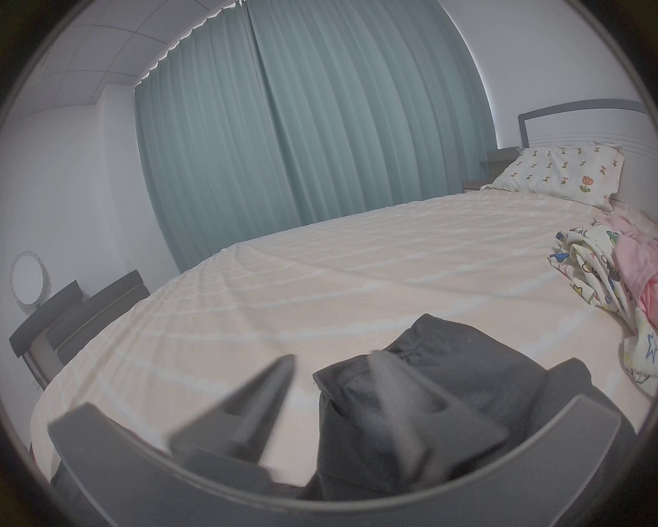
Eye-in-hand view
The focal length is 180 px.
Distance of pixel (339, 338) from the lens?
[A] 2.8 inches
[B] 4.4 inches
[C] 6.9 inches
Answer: C
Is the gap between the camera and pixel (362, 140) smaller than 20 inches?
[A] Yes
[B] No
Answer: B
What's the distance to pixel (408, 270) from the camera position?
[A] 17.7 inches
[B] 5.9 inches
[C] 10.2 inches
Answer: C
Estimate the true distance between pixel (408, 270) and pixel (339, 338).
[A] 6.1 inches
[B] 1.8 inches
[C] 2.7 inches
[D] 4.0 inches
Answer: A
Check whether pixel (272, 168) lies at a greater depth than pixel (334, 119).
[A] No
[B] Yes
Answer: B
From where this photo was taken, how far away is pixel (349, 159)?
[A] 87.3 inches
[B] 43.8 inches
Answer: B
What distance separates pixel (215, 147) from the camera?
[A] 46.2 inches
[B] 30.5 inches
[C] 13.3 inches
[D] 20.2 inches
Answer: A
